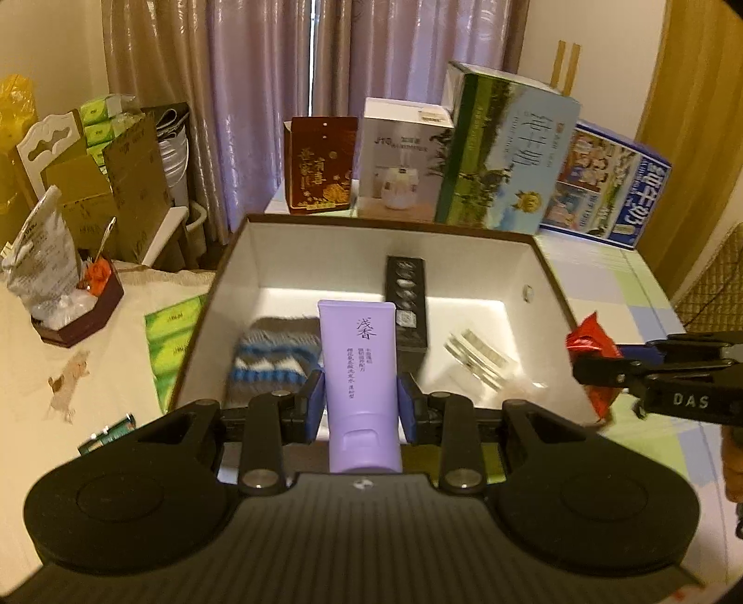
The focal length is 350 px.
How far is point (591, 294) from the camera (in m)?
0.494
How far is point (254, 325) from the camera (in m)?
0.375
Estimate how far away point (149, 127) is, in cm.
93.5
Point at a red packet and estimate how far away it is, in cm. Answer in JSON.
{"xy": [587, 337], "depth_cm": 20.0}
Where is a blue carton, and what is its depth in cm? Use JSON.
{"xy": [609, 186], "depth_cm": 52.6}
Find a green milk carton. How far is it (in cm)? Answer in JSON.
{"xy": [506, 149], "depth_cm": 47.7}
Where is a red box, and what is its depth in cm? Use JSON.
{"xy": [321, 162], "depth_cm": 51.8}
